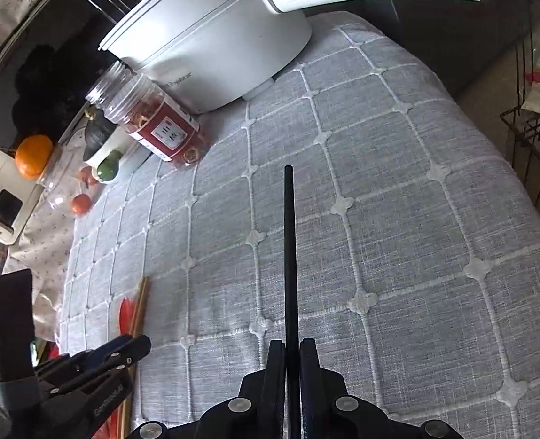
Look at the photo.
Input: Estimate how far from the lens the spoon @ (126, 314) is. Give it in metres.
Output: Around 0.264 m.
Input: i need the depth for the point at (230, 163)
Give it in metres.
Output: Around 0.285 m.
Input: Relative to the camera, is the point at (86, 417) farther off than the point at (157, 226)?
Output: No.
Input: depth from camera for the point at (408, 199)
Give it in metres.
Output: Around 0.170 m.
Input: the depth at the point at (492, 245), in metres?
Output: Around 0.128 m.
